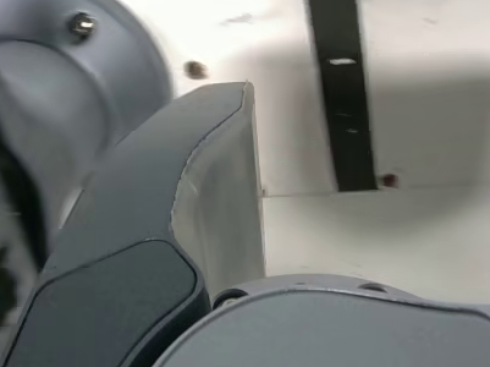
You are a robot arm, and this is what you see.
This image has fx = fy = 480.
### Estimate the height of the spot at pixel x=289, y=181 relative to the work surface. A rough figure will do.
Its height is 0 cm.

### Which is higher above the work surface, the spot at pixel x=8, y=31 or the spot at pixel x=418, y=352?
The spot at pixel x=418, y=352 is higher.

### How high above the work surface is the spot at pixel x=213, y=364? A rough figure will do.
It's 15 cm up.

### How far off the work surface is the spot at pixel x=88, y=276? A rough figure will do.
It's 14 cm up.

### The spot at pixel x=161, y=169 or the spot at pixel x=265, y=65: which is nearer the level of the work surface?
It's the spot at pixel x=265, y=65.

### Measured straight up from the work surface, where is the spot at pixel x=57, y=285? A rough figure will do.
It's 14 cm up.

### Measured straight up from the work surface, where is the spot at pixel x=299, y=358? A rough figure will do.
It's 15 cm up.

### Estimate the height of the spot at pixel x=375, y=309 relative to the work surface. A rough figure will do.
It's 15 cm up.

